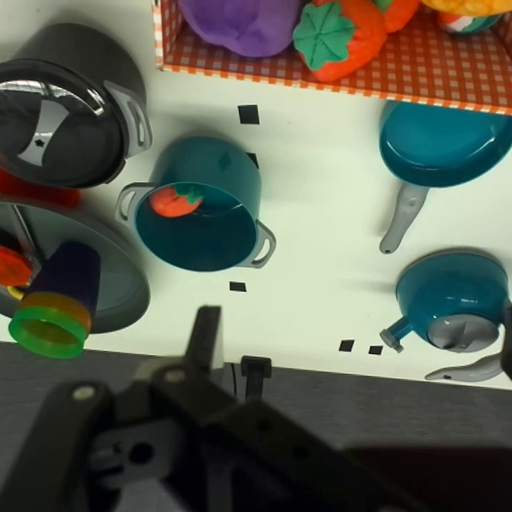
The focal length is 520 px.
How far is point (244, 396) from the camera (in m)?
0.827
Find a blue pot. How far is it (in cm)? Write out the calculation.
Position in the image: (208, 240)
Edge pixels: (157, 162), (261, 266)
Size in the image = √((261 - 157)² + (266 - 162)²) = 147 px
Real size ≈ 14.1 cm
Depth = focal length × real size / size in the image = 520 × 14.1 / 147 = 49.9 cm
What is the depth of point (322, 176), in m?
0.522
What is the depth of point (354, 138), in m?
0.486
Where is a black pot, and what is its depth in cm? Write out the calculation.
Position in the image: (50, 114)
Edge pixels: (1, 63), (78, 187)
Size in the image = √((78 - 1)² + (187 - 63)²) = 146 px
Real size ≈ 10.8 cm
Depth = focal length × real size / size in the image = 520 × 10.8 / 146 = 38.5 cm
